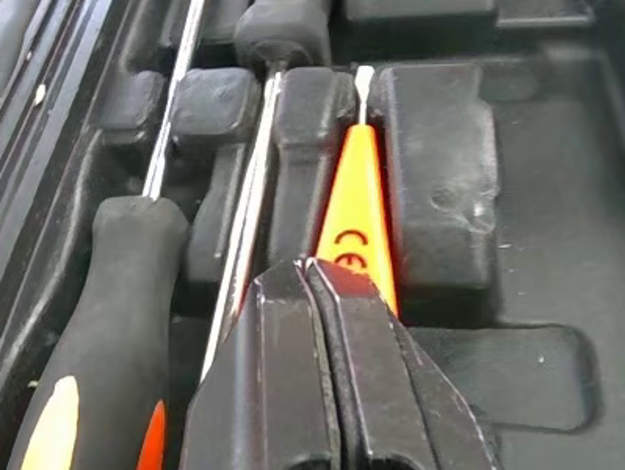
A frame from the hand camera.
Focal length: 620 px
Q: Which of the two, point (437, 434) or the slim orange tester screwdriver at (354, 209), is further from the camera?
A: the slim orange tester screwdriver at (354, 209)
Q: Give me the range from the camera to point (151, 97). Report lengths in centimetres.
A: about 13.6 cm
Q: Let me check the distance from point (151, 97) to the slim orange tester screwdriver at (354, 209). Report lengths in centimetres.
A: about 5.5 cm
Q: From where this photo was taken, how far away is point (312, 339) in centimetres?
A: about 10.4 cm
Q: Is point (60, 180) farther from the camera than point (379, 353)? Yes or no?
A: yes
Q: Can you estimate how far point (265, 268) is from point (60, 180) in centimetres?
A: about 4.7 cm
Q: Point (437, 434) to point (160, 263), how far in centimetres?
A: about 5.6 cm
Q: If I drew a straight line from point (312, 339) to point (379, 353), how long would it be in centimetres?
A: about 1.1 cm
